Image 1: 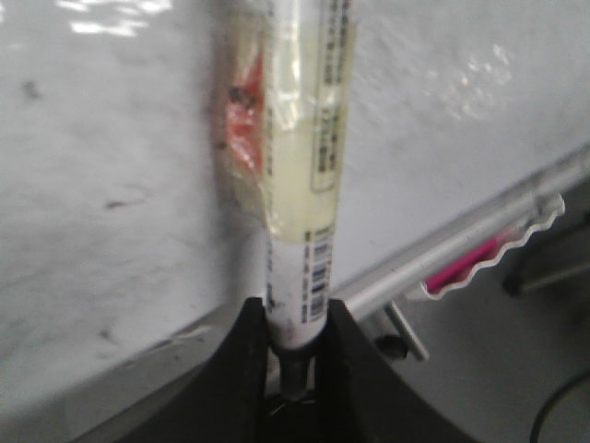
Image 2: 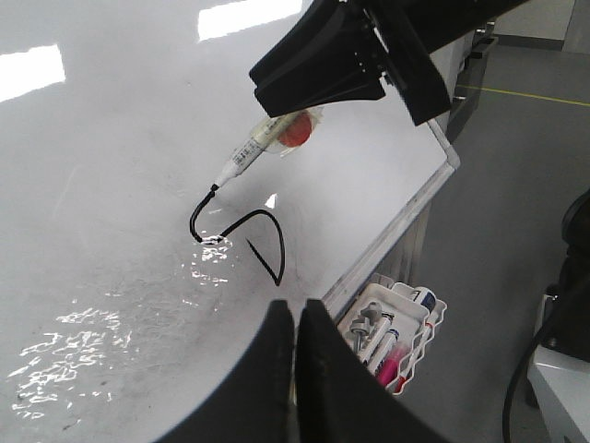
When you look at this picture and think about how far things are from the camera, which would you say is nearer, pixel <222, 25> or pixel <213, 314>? pixel <213, 314>
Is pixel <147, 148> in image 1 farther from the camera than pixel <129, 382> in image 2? nope
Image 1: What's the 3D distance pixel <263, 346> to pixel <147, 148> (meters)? 0.047
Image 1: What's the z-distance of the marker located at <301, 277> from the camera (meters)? 0.092
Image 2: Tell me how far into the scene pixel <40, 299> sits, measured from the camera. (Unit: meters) 0.241
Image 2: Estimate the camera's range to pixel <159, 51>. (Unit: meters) 0.349
